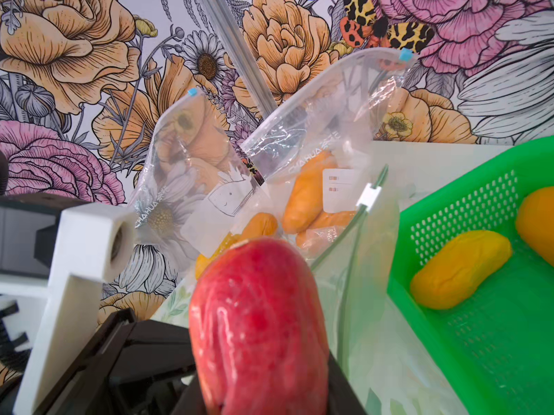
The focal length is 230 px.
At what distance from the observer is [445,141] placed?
1.482 feet

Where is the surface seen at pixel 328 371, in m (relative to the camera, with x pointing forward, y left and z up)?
(0.074, -0.017, -0.050)

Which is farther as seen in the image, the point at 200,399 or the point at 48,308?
the point at 48,308

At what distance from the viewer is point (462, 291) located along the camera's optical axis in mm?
271

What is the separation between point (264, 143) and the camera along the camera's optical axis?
11.96 inches

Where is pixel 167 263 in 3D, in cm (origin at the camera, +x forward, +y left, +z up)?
(61.4, 29.9, -14.2)

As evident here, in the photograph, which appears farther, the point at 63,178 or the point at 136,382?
the point at 63,178

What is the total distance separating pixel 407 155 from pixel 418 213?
0.724 ft

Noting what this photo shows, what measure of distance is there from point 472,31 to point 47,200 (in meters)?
0.476

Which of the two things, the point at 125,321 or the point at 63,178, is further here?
the point at 63,178

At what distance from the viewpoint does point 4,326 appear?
10.0 cm

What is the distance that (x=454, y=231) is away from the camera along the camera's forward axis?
0.310 metres

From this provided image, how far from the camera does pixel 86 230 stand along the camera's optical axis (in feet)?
0.304

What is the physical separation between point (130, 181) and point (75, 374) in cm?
51.6

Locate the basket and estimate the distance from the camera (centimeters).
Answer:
(535,341), 24.2 centimeters

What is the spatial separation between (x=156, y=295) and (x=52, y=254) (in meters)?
0.610

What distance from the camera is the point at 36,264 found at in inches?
3.63

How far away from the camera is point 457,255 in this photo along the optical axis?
0.927 ft
